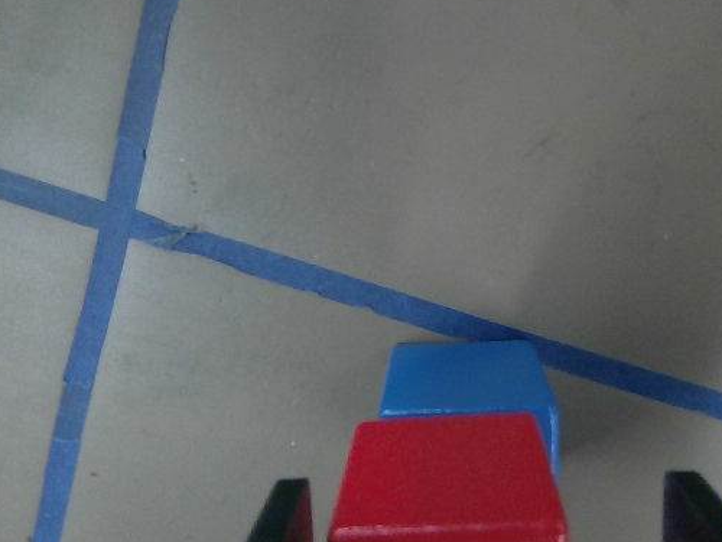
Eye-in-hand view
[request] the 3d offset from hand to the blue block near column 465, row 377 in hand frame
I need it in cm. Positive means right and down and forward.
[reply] [-0.3, -1.7, 4.2]
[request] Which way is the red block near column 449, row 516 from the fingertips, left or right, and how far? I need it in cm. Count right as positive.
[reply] -0.9
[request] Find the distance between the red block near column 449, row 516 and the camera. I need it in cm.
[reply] 14.0
